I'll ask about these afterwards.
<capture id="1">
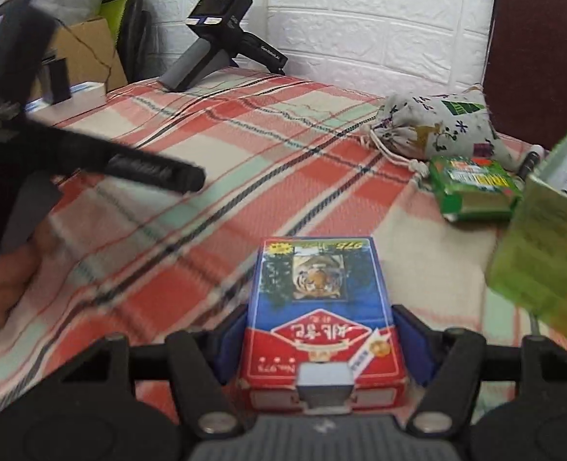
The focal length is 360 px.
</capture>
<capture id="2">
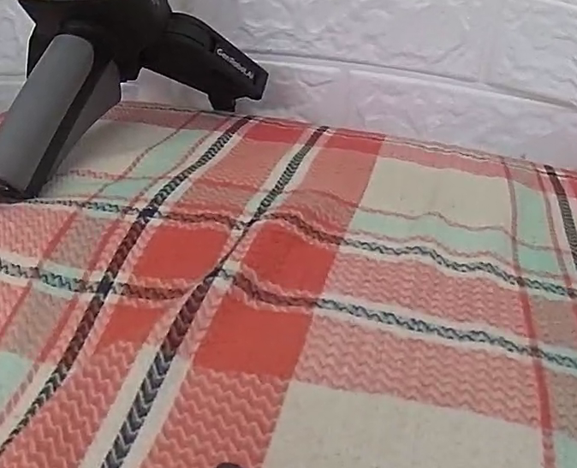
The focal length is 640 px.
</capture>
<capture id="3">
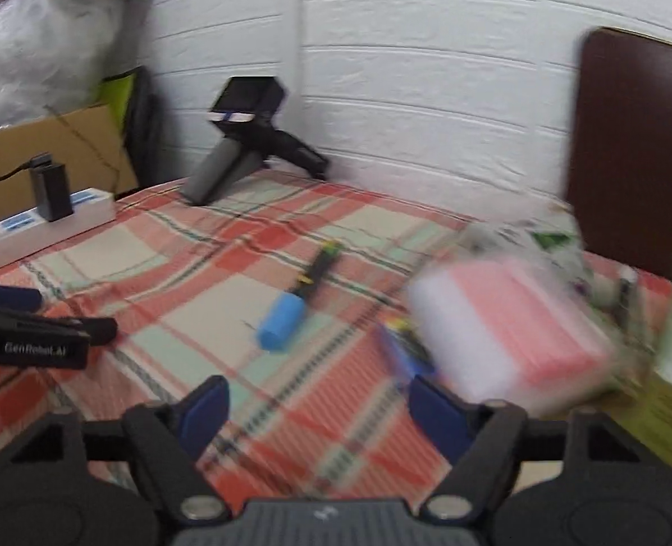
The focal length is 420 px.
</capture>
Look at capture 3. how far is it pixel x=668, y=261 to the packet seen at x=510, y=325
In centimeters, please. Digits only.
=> 32.7
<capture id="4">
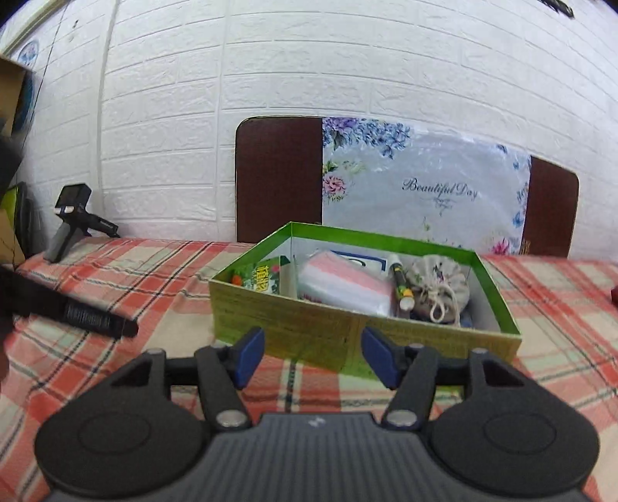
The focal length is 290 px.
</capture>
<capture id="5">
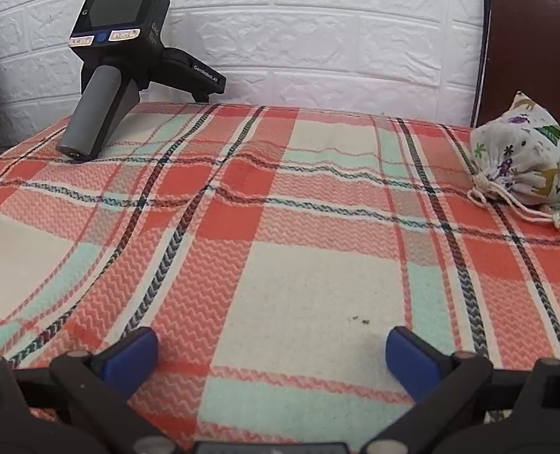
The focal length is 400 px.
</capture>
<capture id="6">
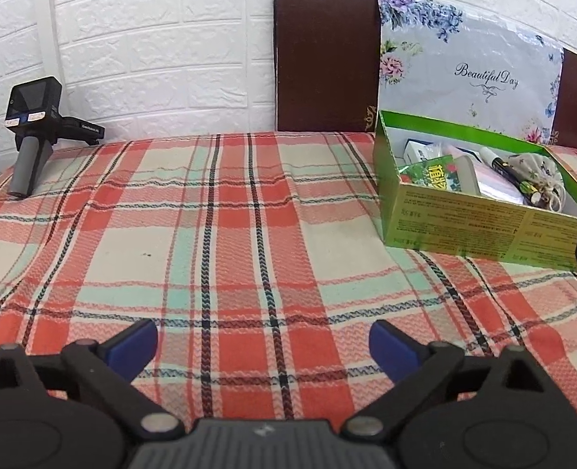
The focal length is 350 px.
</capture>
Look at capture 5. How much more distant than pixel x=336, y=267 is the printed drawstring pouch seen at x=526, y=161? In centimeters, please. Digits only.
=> 3.6
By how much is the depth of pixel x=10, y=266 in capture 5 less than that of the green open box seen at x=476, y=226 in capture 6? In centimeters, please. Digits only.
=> 10.3
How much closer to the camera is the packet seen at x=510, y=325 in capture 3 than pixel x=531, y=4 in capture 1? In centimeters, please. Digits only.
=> 10.3
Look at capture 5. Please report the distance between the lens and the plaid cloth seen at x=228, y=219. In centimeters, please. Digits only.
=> 22.2
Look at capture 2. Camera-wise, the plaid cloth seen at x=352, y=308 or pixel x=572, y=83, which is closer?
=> plaid cloth seen at x=352, y=308
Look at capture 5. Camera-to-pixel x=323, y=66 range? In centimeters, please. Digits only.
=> 42.7
